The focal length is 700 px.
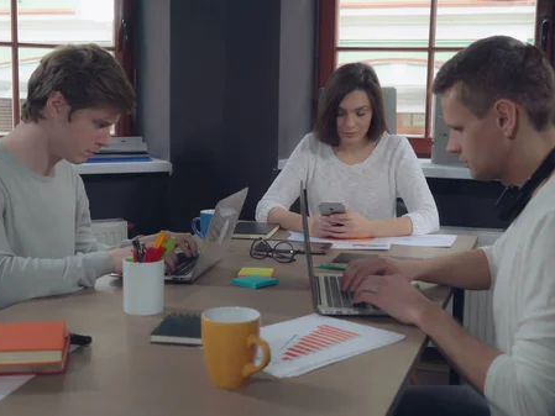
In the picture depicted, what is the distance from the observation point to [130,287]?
130 cm

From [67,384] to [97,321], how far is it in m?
0.30

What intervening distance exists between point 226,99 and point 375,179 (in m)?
0.72

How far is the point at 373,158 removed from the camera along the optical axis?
8.72ft

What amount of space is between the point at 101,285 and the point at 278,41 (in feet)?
5.55

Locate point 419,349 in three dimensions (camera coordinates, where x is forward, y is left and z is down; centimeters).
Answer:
(116, -24, 24)

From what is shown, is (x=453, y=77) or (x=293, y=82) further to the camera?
(x=293, y=82)

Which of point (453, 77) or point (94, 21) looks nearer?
point (453, 77)

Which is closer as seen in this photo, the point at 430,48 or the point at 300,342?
the point at 300,342

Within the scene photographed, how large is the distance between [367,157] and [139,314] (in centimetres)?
155

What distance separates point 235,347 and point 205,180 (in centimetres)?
204

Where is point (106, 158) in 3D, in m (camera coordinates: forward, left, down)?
(2.94, 0.72, -0.21)

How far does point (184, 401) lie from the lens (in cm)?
91

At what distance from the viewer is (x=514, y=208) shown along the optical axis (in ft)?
3.90

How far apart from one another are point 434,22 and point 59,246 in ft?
6.81

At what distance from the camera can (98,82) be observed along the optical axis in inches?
64.3

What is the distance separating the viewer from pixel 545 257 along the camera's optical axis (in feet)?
3.26

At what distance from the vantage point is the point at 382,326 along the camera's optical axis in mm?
1266

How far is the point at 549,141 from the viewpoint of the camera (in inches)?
45.4

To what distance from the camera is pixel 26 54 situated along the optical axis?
2943 millimetres

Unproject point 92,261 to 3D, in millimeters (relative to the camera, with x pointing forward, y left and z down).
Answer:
(1484, 394, 113)

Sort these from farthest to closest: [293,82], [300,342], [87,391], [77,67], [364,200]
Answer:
1. [293,82]
2. [364,200]
3. [77,67]
4. [300,342]
5. [87,391]

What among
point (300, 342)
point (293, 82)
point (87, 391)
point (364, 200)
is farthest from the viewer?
point (293, 82)
